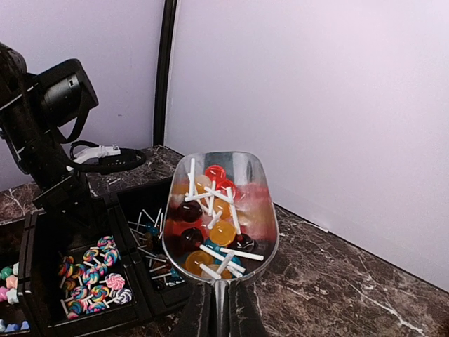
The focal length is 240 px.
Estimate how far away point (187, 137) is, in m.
0.774
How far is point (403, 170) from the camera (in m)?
0.390
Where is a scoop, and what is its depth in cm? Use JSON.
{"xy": [220, 213], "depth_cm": 14.1}
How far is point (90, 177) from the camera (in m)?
0.566
